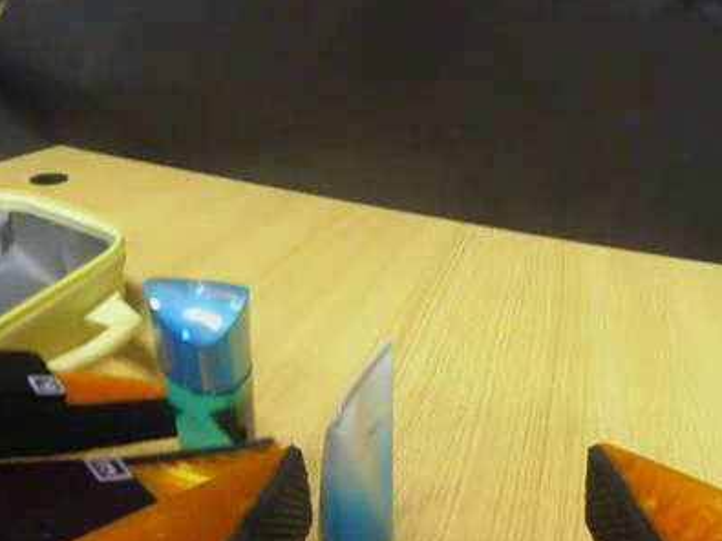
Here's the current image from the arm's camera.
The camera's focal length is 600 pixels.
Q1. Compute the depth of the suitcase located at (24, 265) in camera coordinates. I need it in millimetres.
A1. 455 mm.

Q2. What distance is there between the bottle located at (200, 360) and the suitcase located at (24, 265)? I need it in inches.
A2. 13.7 in.

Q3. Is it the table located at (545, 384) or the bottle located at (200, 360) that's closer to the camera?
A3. The bottle.

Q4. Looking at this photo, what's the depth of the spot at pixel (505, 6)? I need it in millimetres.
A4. 495 mm.

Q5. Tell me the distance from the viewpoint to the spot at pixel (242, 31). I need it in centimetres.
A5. 61.2 cm.

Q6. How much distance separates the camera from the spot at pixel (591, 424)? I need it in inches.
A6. 13.3 in.

